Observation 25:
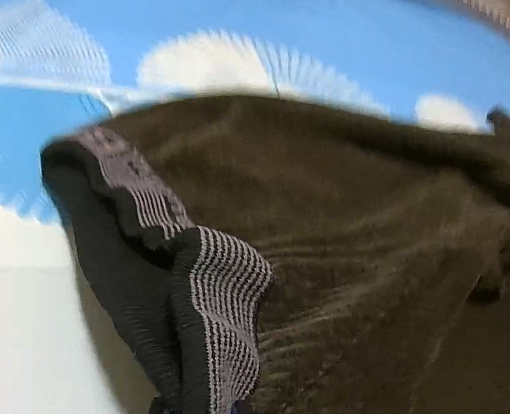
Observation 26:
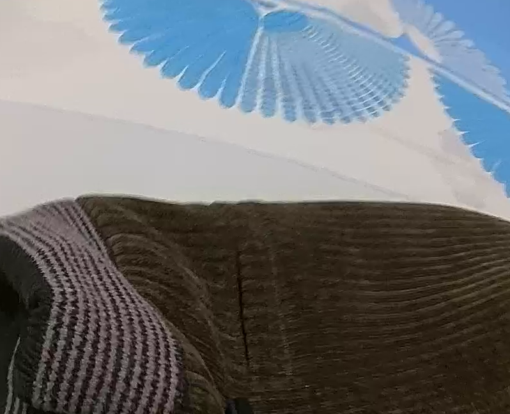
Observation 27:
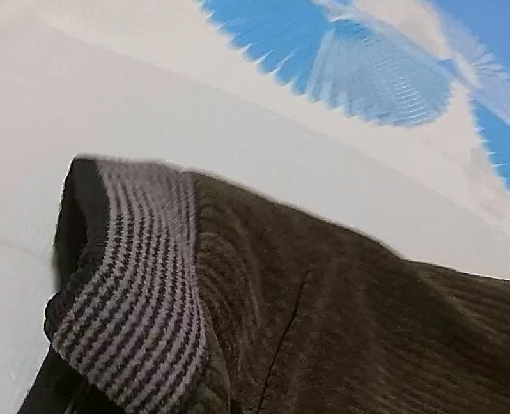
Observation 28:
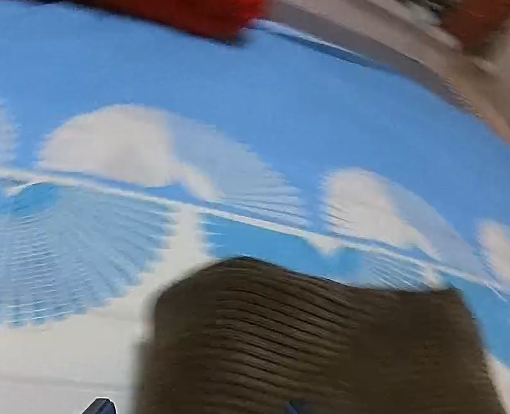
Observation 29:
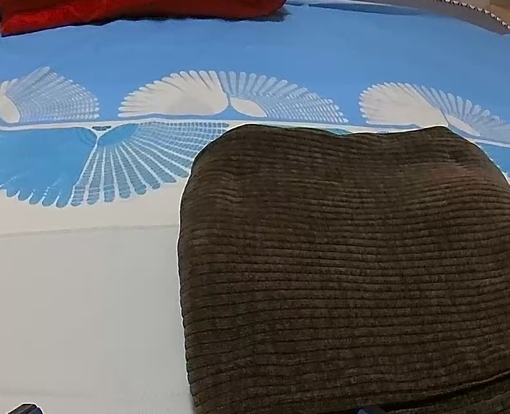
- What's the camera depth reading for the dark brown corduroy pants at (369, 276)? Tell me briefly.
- Around 28.0 cm.
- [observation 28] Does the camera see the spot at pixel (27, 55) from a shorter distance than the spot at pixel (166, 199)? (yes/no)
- no
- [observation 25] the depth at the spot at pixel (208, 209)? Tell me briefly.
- Maybe 28.5 cm.
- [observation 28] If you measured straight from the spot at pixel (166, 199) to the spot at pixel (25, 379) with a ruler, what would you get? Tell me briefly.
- The distance is about 21.8 cm.
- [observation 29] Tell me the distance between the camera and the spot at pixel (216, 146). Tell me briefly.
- 37.7 cm or so.
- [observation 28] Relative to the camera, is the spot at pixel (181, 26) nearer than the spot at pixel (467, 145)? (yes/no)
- yes
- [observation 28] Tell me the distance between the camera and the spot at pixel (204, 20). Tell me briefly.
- The camera is 75.5 cm from the spot at pixel (204, 20).
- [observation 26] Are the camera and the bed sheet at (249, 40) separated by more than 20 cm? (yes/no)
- yes
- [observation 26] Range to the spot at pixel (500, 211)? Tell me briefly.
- It's 35.8 cm away.
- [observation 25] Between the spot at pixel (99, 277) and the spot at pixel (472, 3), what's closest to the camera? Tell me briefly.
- I'd say the spot at pixel (99, 277).
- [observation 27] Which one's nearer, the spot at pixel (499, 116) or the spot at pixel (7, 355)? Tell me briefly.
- I'd say the spot at pixel (7, 355).
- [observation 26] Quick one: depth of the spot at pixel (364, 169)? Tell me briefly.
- I'd say 32.0 cm.
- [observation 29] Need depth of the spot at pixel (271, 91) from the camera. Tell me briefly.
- Looks like 63.2 cm.
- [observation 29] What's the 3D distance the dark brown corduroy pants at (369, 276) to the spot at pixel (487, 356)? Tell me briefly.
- That's roughly 8.7 cm.
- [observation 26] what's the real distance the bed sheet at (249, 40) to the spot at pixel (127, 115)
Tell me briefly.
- roughly 13.1 cm
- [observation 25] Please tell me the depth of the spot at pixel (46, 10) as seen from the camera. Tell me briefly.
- Looks like 45.4 cm.
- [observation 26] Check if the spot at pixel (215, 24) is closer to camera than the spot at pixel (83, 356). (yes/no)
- no
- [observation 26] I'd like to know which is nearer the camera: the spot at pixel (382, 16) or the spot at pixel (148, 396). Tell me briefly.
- The spot at pixel (148, 396) is closest.
